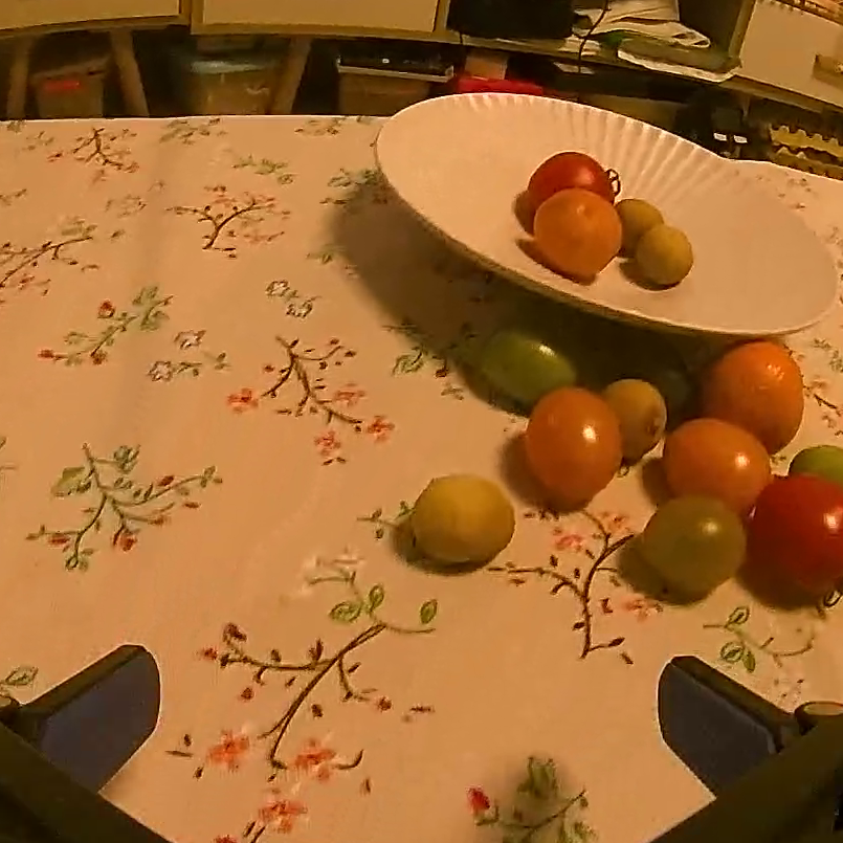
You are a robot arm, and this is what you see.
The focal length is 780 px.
Is it true that the orange fruit at (577,235) is closer to the camera than the lone yellow fruit at (463,520)?
No.
To protect a centred gripper from the white ribbed plate at (734,284), on which side should a bumper pad go, right or left?
Right.
If the orange fruit at (577,235) were shoved to the right across the picture, would it head toward the edge or the middle?
The edge.
If a sensor reports each object's distance from the lens in meters, which reading would be lower, the orange fruit at (577,235) or the lone yellow fruit at (463,520)?
The lone yellow fruit.
